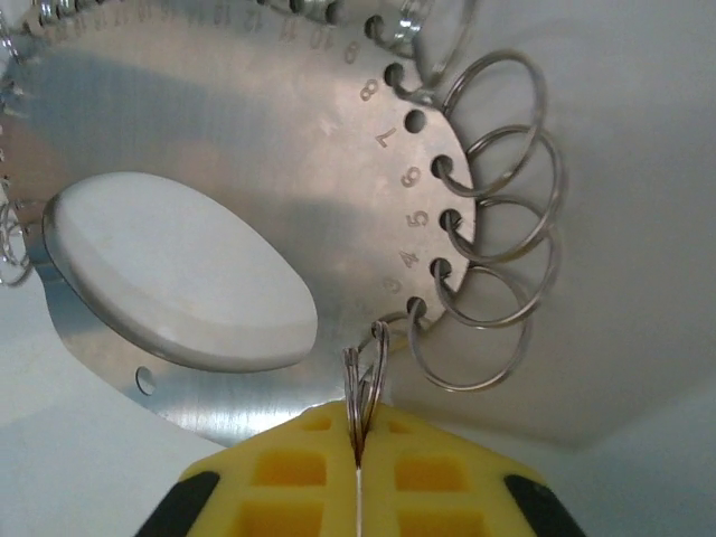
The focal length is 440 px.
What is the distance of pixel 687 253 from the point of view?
2.53 inches

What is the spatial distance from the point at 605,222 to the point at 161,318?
0.118 m

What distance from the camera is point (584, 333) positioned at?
7.3cm

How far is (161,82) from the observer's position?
0.115 m

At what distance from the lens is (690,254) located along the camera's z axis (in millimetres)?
64

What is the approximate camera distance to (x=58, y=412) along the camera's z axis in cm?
17.6

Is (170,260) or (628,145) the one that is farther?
(170,260)

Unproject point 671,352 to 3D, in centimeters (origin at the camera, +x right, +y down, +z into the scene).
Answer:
(4.9, 1.3, 6.7)

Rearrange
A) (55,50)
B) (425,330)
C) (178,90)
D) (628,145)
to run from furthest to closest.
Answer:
1. (55,50)
2. (178,90)
3. (425,330)
4. (628,145)

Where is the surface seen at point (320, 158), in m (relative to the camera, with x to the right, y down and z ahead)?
(-0.008, -0.024, 0.094)

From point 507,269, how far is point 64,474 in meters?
0.201

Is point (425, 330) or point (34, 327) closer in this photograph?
point (425, 330)

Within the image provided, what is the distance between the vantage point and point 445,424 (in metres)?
0.089

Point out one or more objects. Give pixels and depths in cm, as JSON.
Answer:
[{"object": "flat oval metal plate", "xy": [225, 124], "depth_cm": 10.6}]

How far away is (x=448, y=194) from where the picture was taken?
3.19 inches

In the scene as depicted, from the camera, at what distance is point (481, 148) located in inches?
3.02

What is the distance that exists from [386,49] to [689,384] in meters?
0.076

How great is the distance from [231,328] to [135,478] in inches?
3.24
